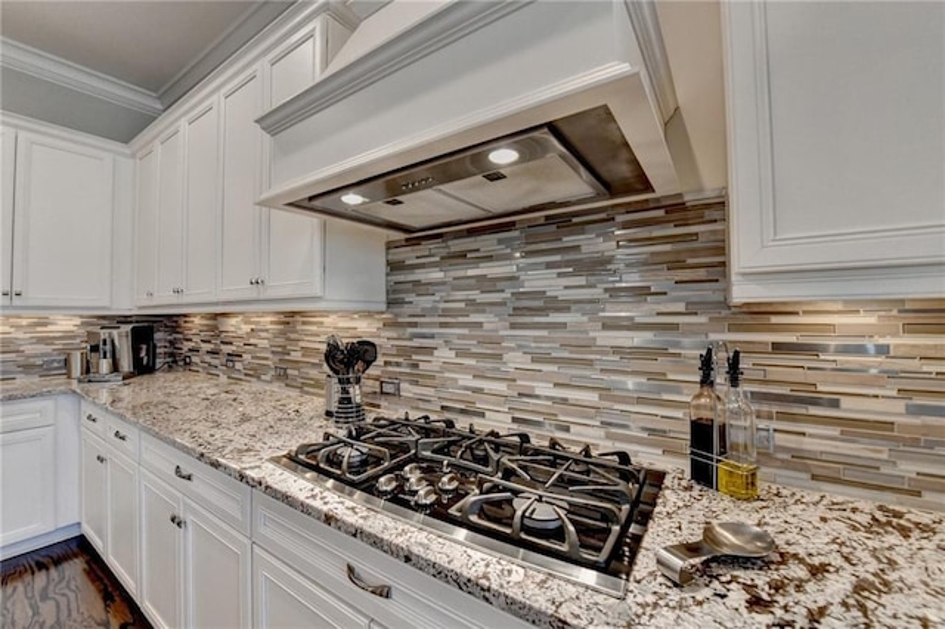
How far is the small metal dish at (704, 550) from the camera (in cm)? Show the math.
Opposite edges: (657, 568), (766, 531)
Actual size ≈ 18.6 cm
Size in pixels = √((766 - 657)² + (568 - 531)²) = 115 px
Focal length ≈ 440 px
Distance from the camera = focal length · actual size / size in pixels = 440 · 18.6 / 115 = 71.2 cm
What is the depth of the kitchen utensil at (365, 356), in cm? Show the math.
Opposite edges: (362, 339), (363, 374)
Actual size ≈ 13.6 cm
Size in pixels = √((363 - 362)² + (374 - 339)²) = 35 px
Distance from the camera = focal length · actual size / size in pixels = 440 · 13.6 / 35 = 171.0 cm
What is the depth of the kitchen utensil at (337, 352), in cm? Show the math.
Opposite edges: (333, 334), (336, 375)
Actual size ≈ 15.4 cm
Size in pixels = √((336 - 333)² + (375 - 334)²) = 41 px
Distance from the camera = focal length · actual size / size in pixels = 440 · 15.4 / 41 = 165.3 cm
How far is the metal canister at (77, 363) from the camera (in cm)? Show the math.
Opposite edges: (77, 351), (77, 379)
Actual size ≈ 17.7 cm
Size in pixels = 379 - 351 = 28 px
Distance from the camera = focal length · actual size / size in pixels = 440 · 17.7 / 28 = 278.1 cm
